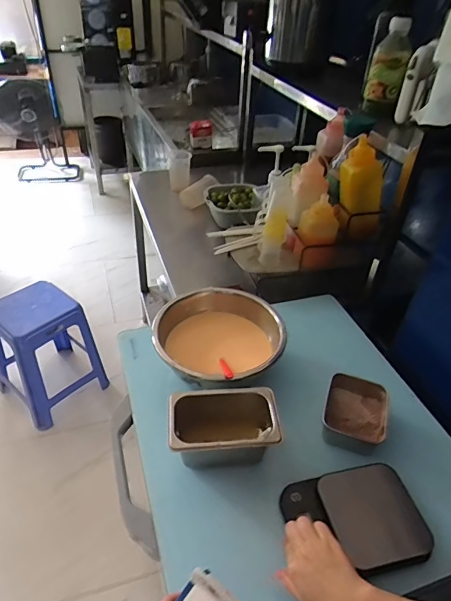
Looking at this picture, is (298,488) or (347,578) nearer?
(347,578)

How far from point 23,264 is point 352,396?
2.118 metres

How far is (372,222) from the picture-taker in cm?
101.8

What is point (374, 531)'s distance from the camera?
3.152ft

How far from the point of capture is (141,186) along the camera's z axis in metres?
1.673

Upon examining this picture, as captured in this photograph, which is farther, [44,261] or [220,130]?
[44,261]

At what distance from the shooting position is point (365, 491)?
0.961 m

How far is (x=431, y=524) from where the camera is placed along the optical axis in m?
0.628

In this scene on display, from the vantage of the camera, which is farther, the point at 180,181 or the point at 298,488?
the point at 180,181

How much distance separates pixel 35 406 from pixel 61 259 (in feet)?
3.388

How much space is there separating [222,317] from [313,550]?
0.458 m

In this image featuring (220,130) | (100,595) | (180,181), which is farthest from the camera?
(220,130)

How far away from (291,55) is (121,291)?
58.37 inches

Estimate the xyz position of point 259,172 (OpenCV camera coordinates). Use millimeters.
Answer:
(140, -536, 1765)

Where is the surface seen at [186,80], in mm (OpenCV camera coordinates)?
(-245, -1372, 2628)

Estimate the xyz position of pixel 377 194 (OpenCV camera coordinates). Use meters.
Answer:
(0.349, -0.242, 0.964)

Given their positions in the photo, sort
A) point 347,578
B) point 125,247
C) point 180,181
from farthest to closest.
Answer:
1. point 125,247
2. point 180,181
3. point 347,578

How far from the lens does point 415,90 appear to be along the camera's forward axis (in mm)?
1010

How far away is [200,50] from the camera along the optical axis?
256.7 centimetres

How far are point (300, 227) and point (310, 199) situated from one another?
79 mm

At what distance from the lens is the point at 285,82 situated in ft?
4.401

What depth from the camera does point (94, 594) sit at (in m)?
1.218

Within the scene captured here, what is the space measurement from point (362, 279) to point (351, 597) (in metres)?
0.808
